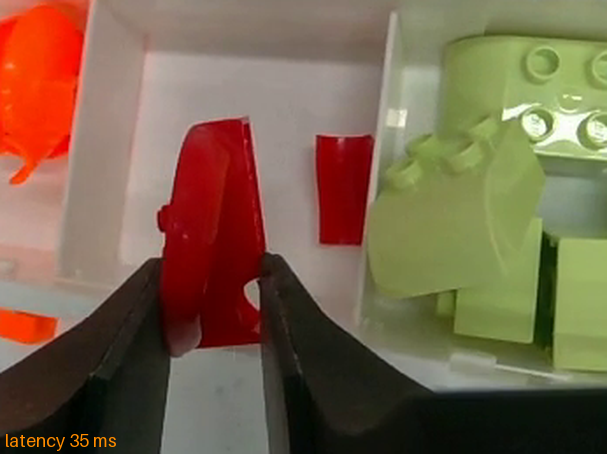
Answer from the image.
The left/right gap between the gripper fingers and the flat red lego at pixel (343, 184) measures 3.5 cm to the right.
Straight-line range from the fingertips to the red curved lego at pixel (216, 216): 2.1 cm.
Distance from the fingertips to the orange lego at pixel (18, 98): 8.7 cm.
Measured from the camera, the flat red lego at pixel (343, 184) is 20.2 cm away.
